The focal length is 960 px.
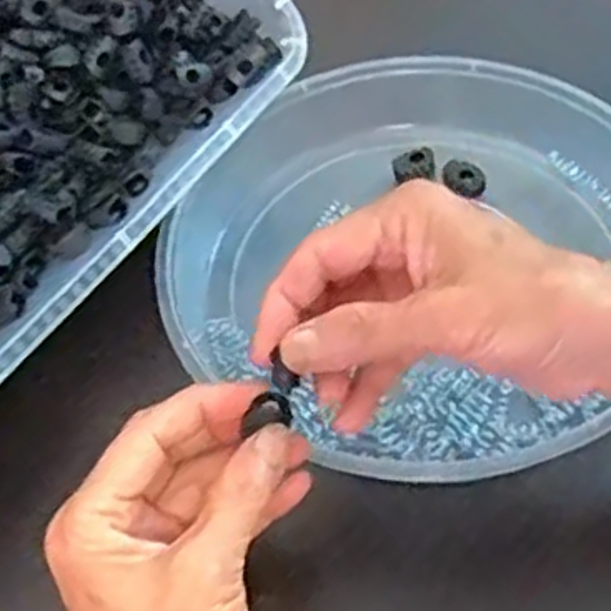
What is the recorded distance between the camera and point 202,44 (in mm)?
465

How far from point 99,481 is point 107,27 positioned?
0.770 ft

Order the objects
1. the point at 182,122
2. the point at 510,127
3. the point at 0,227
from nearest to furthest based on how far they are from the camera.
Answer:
the point at 0,227
the point at 182,122
the point at 510,127

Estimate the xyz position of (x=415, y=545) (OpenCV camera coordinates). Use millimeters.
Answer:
(43, 94, 383)

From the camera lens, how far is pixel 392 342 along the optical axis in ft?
1.02

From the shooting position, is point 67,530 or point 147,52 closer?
point 67,530

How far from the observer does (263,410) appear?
13.08 inches

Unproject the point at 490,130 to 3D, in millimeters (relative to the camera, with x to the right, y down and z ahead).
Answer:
(97, -91, 493)

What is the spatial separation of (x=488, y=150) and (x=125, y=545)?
28.5 centimetres

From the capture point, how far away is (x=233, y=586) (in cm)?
29.6

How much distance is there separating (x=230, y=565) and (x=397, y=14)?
0.47 m

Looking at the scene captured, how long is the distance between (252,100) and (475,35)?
25.5 centimetres

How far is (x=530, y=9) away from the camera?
23.87 inches

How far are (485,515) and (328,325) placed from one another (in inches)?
4.98

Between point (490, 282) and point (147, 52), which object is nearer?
point (490, 282)

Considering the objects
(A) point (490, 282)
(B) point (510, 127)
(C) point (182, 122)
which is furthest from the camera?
(B) point (510, 127)

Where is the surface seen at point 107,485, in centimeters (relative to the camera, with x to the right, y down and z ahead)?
(-6.3, 5.7, 31.3)

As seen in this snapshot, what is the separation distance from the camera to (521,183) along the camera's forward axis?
0.48 m

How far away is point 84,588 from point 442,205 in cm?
16.3

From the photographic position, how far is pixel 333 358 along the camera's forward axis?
0.32 meters

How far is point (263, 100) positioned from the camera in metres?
0.45

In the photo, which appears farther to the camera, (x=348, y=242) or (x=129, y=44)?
(x=129, y=44)

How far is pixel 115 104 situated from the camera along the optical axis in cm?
45.0
